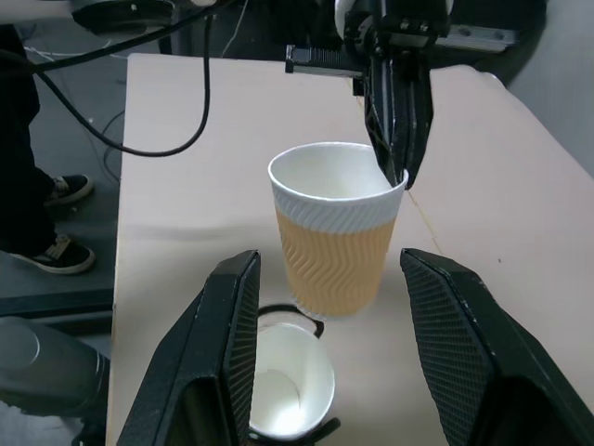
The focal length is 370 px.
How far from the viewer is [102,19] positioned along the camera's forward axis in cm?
24.1

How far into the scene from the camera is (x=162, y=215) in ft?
1.435

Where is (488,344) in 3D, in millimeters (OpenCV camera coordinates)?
(34, 21, 63)

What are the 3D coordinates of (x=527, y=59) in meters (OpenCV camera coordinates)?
(0.548, -0.383, 0.850)

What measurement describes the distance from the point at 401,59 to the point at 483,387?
171 millimetres

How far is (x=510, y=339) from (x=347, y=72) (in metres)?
0.184

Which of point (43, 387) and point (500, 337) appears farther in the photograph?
point (43, 387)

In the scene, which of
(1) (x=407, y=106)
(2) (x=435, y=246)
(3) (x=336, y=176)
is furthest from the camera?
(2) (x=435, y=246)

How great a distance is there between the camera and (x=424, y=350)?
0.283 feet

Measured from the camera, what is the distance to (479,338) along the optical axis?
0.065 m

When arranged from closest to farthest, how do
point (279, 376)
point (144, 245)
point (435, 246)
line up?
point (279, 376) → point (144, 245) → point (435, 246)

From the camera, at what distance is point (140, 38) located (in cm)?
25.6

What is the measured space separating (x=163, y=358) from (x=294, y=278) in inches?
6.25

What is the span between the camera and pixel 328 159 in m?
0.218

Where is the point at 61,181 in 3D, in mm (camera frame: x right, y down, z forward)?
(-803, -148, 1273)

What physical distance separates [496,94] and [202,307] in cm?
93.8

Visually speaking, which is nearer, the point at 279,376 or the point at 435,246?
the point at 279,376

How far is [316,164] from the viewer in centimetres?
21.9

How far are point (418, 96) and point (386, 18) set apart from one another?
0.040m

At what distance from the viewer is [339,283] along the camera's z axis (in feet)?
0.674

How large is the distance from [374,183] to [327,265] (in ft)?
0.177

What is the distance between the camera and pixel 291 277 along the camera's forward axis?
0.225 m

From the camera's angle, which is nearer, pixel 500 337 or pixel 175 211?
pixel 500 337
